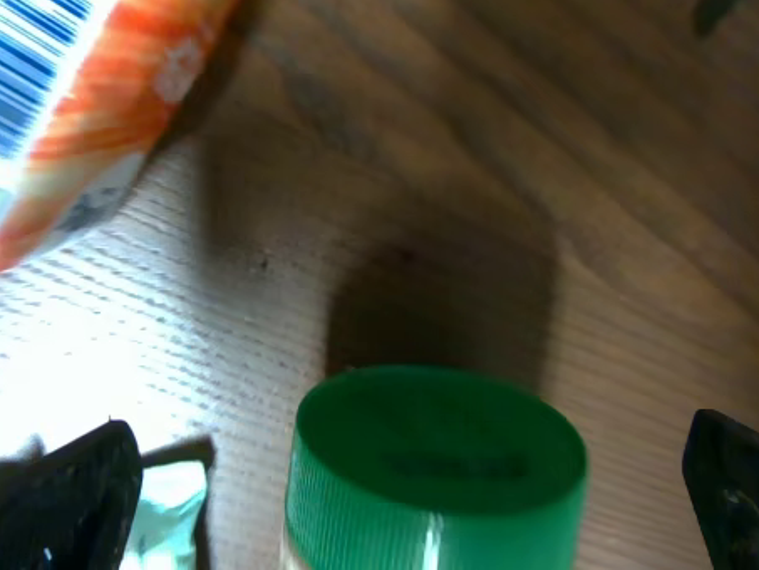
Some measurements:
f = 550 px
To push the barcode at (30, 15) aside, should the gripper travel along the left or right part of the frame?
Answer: left
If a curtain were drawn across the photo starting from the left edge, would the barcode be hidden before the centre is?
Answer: yes
